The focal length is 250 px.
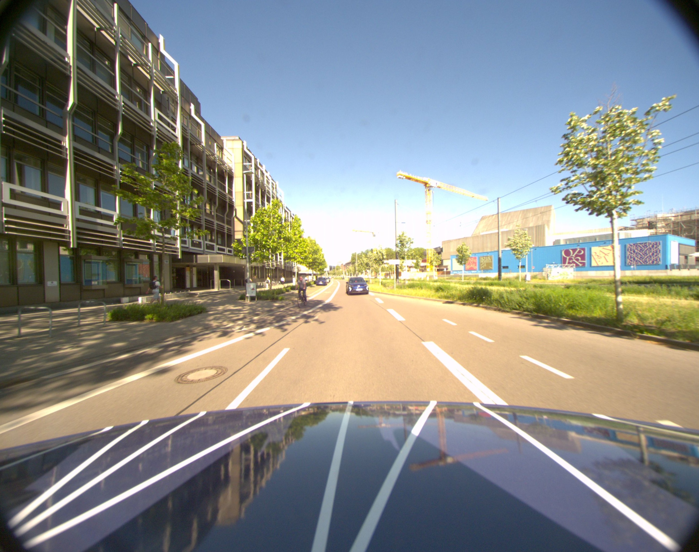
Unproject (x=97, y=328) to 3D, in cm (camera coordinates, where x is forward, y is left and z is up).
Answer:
(871, 898, -177)

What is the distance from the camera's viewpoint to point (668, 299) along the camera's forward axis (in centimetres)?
1128

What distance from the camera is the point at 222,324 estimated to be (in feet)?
31.7

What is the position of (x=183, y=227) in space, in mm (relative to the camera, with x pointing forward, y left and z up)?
(11125, 7575, 2329)

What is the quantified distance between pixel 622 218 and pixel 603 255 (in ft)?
223

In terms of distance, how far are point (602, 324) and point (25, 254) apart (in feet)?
72.2

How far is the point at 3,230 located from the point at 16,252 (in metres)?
1.75

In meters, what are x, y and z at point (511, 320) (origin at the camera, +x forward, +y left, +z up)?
(8.45, -5.52, -1.43)

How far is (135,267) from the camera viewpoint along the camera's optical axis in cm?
1681

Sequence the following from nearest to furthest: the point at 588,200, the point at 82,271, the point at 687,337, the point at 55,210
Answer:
the point at 687,337, the point at 588,200, the point at 55,210, the point at 82,271

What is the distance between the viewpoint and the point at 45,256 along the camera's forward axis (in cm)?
1194

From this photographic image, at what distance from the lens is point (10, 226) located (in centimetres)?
1074

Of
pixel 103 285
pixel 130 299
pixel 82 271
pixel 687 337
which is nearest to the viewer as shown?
pixel 687 337

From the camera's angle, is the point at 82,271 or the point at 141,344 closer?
the point at 141,344

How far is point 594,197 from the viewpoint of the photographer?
6.41 m

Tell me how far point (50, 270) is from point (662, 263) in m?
81.9

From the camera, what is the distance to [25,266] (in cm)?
1142

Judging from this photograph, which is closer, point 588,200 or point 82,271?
point 588,200

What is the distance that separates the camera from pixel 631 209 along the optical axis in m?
6.40

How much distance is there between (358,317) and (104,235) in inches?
637

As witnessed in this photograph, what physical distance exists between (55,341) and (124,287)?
11.1 metres

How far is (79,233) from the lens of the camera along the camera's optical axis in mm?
12459

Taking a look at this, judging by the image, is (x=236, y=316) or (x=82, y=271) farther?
(x=82, y=271)
